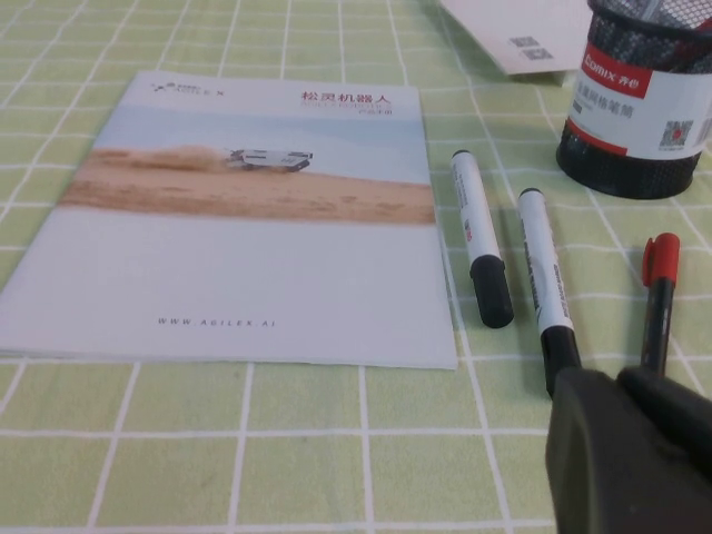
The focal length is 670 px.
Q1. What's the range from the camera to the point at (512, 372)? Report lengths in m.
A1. 0.293 m or so.

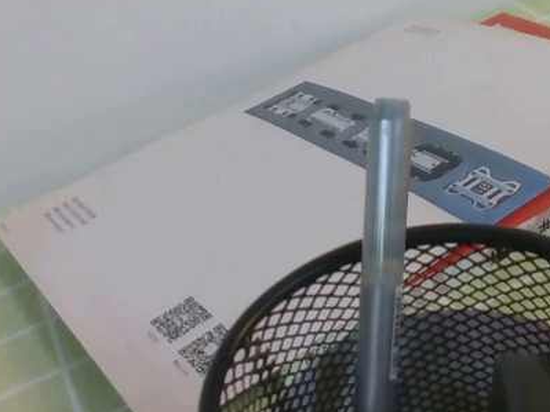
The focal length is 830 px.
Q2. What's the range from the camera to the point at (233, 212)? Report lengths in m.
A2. 0.388 m or so.

